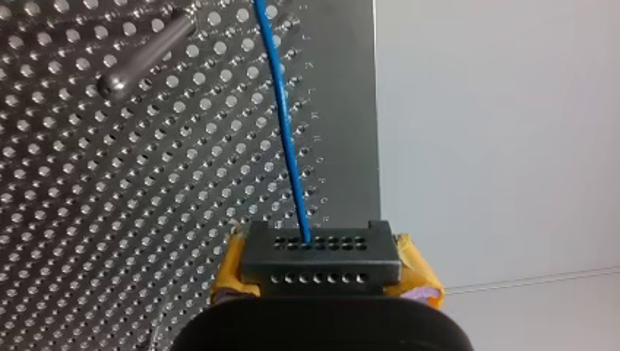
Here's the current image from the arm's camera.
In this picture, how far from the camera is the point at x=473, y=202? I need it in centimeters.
116.5 cm.
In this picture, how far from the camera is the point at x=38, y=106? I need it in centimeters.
33.3 cm.
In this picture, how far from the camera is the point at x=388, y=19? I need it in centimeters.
81.2 cm.
